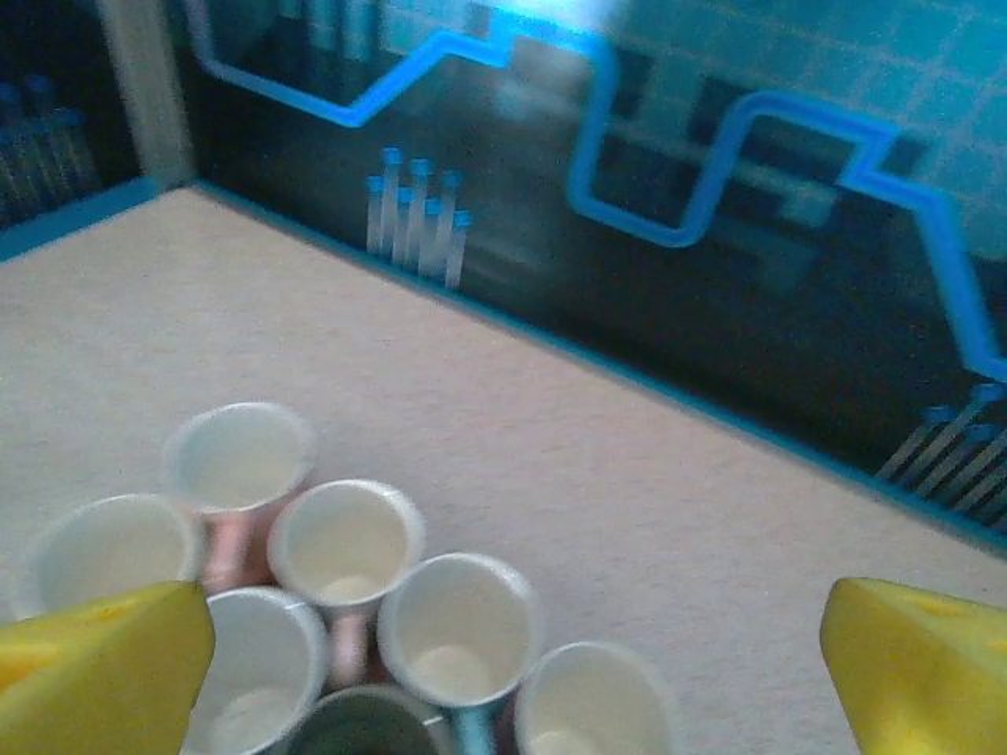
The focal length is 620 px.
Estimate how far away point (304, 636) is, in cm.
30.9
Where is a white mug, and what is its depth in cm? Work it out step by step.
Location: (592, 699)
Opposite edges: (516, 698), (671, 698)
Size in the image = 671 - 516 = 155 px
Actual size ~ 8.0 cm
Depth = focal length * actual size / size in the image = 620 * 8.0 / 155 = 32.0 cm
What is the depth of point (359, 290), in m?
0.690
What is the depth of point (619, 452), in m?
0.574
